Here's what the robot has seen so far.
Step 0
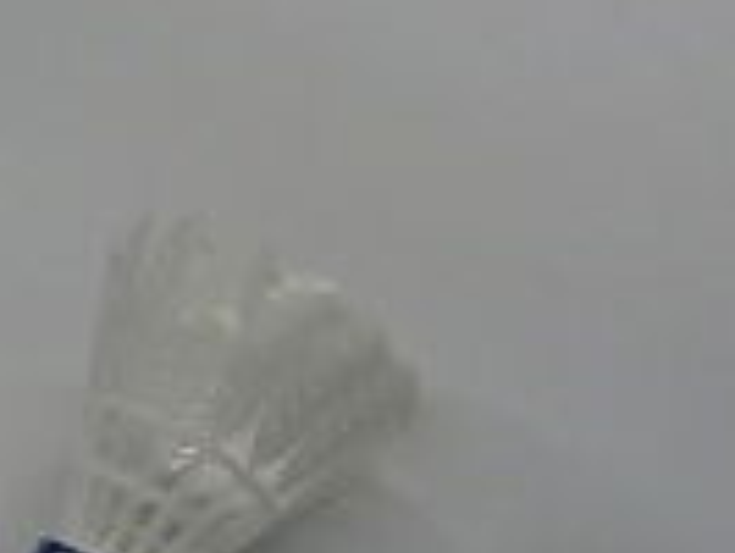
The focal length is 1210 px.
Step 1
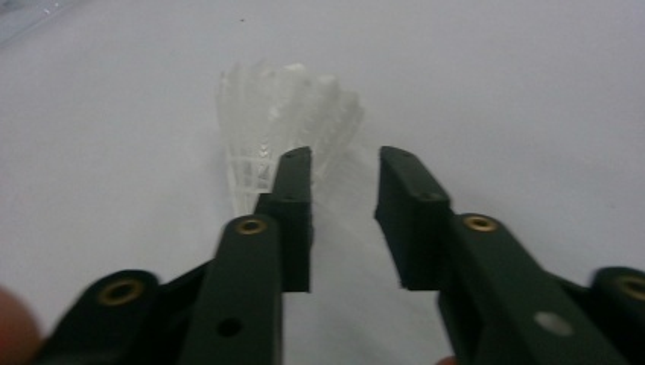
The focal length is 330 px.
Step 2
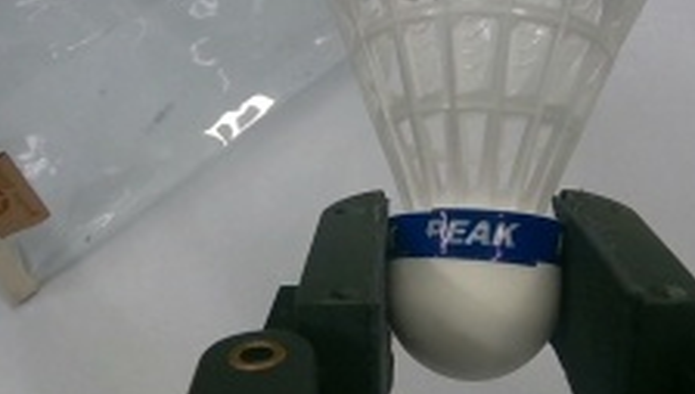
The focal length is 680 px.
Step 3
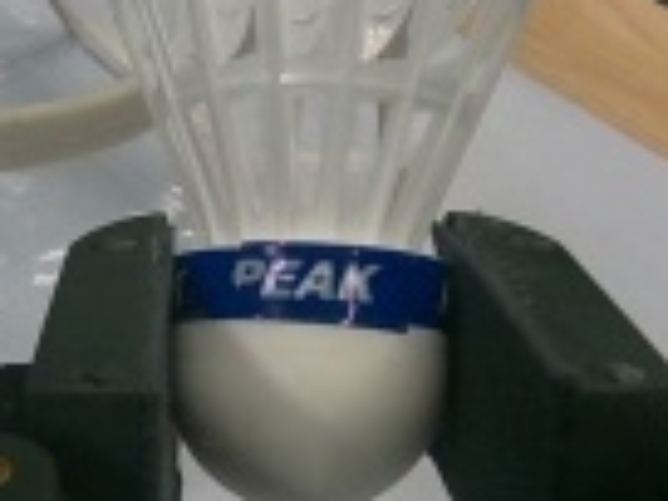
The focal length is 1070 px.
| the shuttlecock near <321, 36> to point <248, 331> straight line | 2.8 centimetres |
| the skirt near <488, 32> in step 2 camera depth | 9.5 centimetres |
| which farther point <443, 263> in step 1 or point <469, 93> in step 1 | Point <469, 93> in step 1 |
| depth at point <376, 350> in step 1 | 12.4 centimetres |
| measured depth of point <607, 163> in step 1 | 15.5 centimetres |
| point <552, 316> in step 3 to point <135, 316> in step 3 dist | 3.4 centimetres |
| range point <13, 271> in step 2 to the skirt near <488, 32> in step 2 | 21.6 centimetres |
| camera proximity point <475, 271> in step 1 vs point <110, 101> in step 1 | Point <475, 271> in step 1 |
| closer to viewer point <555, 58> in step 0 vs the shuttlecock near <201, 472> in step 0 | The shuttlecock near <201, 472> in step 0 |
